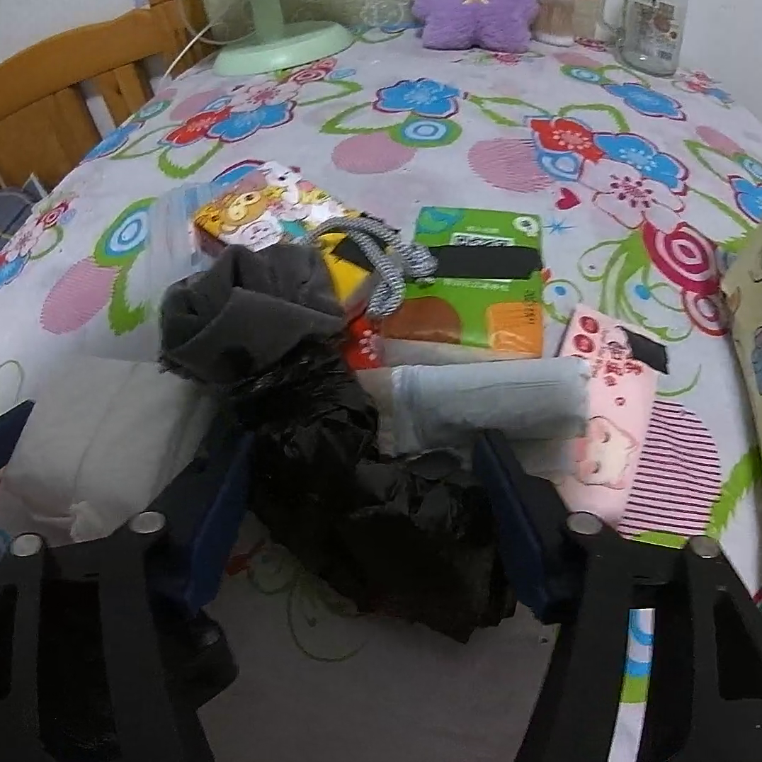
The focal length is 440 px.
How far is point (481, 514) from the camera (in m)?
0.095
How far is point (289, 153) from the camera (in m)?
0.274
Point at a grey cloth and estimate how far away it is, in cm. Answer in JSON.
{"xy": [232, 319], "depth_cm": 10.7}
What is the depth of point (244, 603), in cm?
11.3
